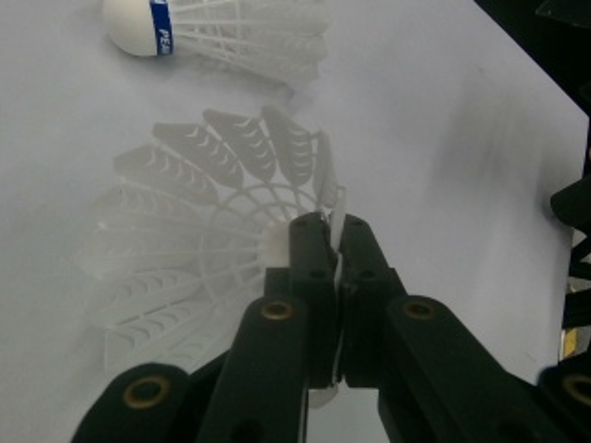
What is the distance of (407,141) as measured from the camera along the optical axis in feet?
0.722

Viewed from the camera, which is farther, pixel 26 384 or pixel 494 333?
pixel 494 333

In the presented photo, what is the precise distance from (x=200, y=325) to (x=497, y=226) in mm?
183

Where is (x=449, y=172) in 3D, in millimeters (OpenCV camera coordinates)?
(87, -28, 228)

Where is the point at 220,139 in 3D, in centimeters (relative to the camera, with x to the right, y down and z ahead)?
(-2.9, -3.2, 15.3)

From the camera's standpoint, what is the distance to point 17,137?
125mm

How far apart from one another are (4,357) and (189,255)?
0.054 m

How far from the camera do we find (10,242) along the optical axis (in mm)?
113

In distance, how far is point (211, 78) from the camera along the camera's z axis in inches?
6.80

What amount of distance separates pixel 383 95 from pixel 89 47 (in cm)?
14.9

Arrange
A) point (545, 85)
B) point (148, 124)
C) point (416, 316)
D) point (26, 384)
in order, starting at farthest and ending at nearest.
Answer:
point (545, 85), point (148, 124), point (26, 384), point (416, 316)

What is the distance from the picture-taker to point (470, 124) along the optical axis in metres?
0.257

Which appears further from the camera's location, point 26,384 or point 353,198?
point 353,198

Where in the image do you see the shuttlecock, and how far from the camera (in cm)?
[200,229], 13.1 cm

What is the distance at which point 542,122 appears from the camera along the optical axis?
308 millimetres

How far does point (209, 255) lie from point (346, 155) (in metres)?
0.094

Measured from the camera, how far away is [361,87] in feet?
0.721

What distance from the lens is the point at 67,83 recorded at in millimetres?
140
